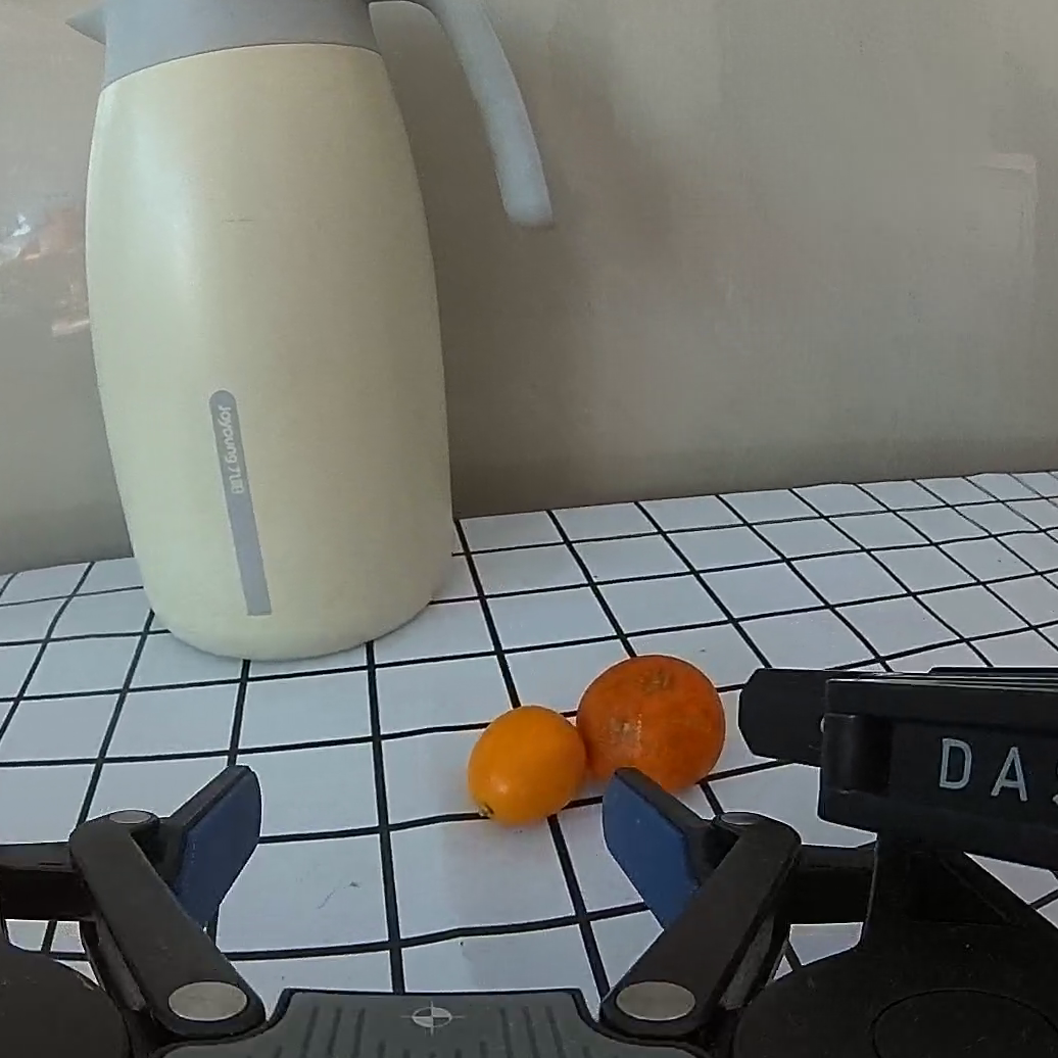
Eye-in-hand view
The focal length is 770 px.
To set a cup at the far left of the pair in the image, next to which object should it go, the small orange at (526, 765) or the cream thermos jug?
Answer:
The cream thermos jug
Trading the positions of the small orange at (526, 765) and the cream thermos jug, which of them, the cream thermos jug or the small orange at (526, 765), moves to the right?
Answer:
The cream thermos jug
